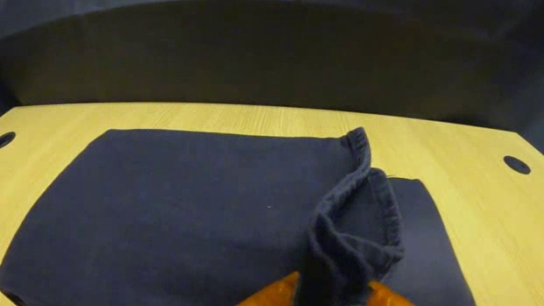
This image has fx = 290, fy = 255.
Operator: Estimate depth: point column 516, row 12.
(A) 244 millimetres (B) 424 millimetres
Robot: A
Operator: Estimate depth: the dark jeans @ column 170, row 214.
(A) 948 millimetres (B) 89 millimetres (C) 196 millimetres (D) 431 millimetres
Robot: C
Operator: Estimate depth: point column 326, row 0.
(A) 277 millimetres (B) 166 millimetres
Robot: A
